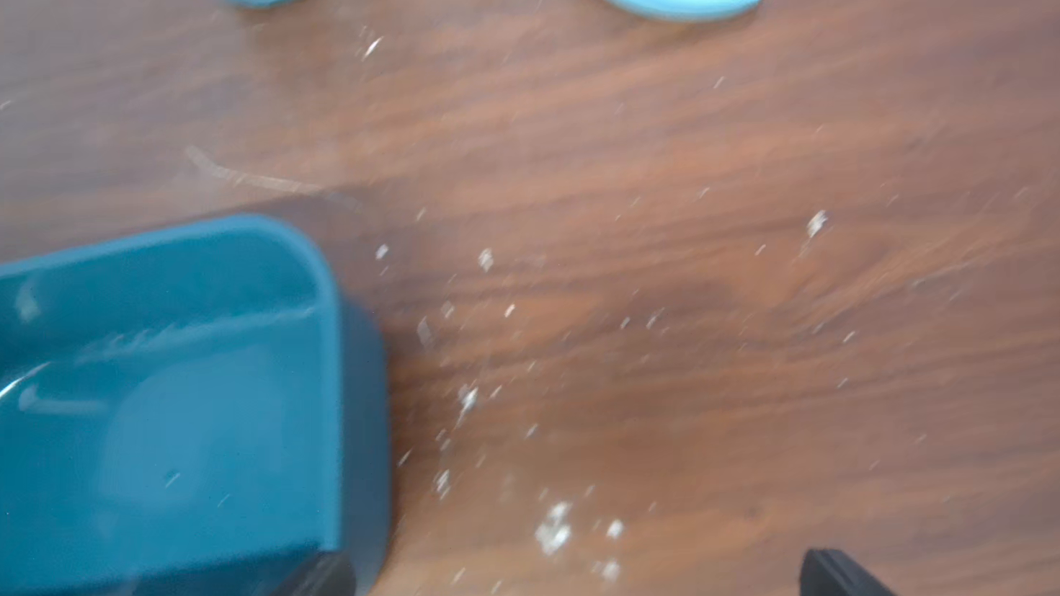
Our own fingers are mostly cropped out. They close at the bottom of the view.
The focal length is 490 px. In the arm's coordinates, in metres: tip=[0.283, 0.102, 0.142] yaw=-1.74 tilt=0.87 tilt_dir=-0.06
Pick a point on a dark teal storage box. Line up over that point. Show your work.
Dark teal storage box: at (119, 429)
Where the gripper would land: (594, 549)
Offset right in the image ≈ -0.243 m
Offset up in the image ≈ 0.049 m
Image right, in the arm's axes = (cos(yaw), sin(yaw)) = (cos(-1.74), sin(-1.74)) = (-0.168, -0.986)
Image up, in the arm's axes = (-sin(yaw), cos(yaw)) = (0.986, -0.168)
Move = offset right · image right + offset up · image up = -0.243 · (-0.168, -0.986) + 0.049 · (0.986, -0.168) = (0.089, 0.231) m
New position = tip + move = (0.283, 0.102) + (0.089, 0.231) = (0.372, 0.333) m
Distance to move = √(0.089² + 0.231²) = 0.248 m
Lined up before moving (within 0.02 m)? 0.248 ≥ 0.02, so no
